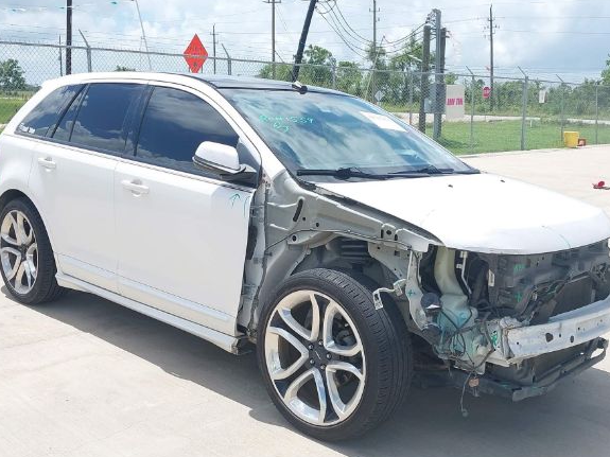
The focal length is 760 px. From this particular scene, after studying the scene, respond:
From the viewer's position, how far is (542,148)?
24317mm

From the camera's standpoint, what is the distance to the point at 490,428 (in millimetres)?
3895

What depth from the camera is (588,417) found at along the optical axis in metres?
4.07

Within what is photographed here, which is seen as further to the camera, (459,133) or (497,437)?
(459,133)

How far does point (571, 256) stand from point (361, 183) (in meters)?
1.09

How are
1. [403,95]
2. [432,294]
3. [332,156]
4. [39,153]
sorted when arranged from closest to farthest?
[432,294], [332,156], [39,153], [403,95]

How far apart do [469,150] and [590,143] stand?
1030cm

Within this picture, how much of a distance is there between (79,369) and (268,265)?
1.39 meters

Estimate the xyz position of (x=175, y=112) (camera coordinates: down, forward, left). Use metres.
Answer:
(-0.68, 4.55, 0.76)

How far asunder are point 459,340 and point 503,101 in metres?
29.5

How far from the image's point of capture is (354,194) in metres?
3.69

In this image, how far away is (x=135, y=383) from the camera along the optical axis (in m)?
4.28

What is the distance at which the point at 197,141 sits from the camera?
4336 mm

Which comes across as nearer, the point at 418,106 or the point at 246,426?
the point at 246,426

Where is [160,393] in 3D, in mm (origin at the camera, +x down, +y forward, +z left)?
(898, 4140, 782)

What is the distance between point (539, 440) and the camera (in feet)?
12.4

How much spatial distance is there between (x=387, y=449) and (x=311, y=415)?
397 millimetres

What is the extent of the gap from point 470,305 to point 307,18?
19.7 meters

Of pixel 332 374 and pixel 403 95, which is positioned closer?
pixel 332 374

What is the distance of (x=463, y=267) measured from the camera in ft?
11.4

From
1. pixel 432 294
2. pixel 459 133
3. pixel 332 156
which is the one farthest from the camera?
pixel 459 133

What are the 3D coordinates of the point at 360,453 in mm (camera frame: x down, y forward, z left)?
(1055, 3559, -259)

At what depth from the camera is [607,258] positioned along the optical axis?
3.93 metres
